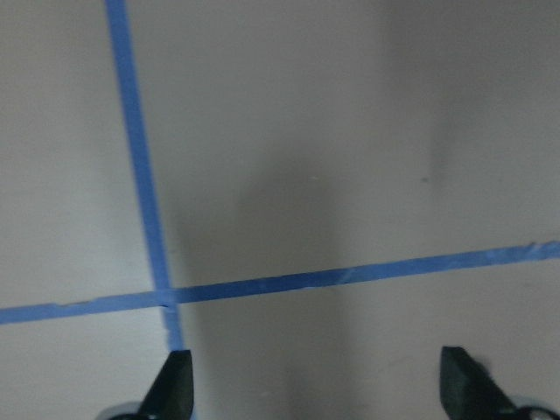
The range from the camera to point (x=262, y=119) is 0.19 m.
Looking at point (x=266, y=52) and point (x=518, y=395), the one further back is point (x=518, y=395).
From where the picture was taken, point (x=173, y=45) is about 0.18 m away.
Point (x=339, y=68) sits 0.19 m from the camera.
Of point (x=463, y=280) and point (x=9, y=57), the one with the larger depth is point (x=463, y=280).
The direct distance between point (x=266, y=52) and point (x=262, y=119) works out to 0.03 m.
From point (x=518, y=395) to point (x=173, y=45) it is 0.27 m.
